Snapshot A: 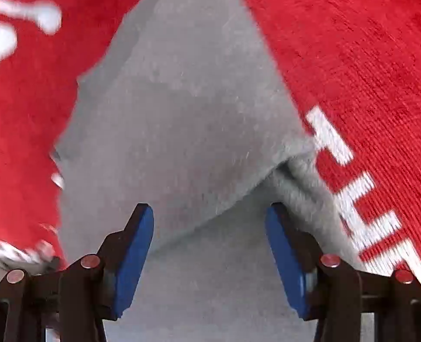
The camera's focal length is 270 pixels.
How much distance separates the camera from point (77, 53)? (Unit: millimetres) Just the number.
211
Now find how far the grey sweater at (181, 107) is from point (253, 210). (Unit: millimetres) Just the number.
77
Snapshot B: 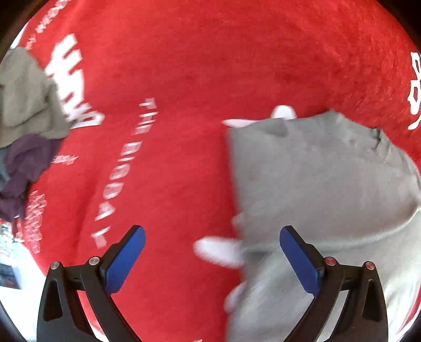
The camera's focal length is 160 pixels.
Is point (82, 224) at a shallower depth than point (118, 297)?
no
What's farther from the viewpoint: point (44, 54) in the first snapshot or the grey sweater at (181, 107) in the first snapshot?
point (44, 54) in the first snapshot
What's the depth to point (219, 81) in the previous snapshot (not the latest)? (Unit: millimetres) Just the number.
142
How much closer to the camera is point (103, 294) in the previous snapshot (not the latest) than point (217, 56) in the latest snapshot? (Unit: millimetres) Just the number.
114
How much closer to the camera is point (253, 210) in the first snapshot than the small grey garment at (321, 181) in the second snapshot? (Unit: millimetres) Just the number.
38
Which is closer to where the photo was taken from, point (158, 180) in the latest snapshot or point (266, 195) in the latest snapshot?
point (266, 195) in the latest snapshot
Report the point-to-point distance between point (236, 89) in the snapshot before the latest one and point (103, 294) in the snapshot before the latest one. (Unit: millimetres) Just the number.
115
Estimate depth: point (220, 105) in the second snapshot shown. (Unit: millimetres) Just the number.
267
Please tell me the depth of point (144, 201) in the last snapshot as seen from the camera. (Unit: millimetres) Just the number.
236
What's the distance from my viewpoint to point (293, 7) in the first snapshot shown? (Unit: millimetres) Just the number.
117
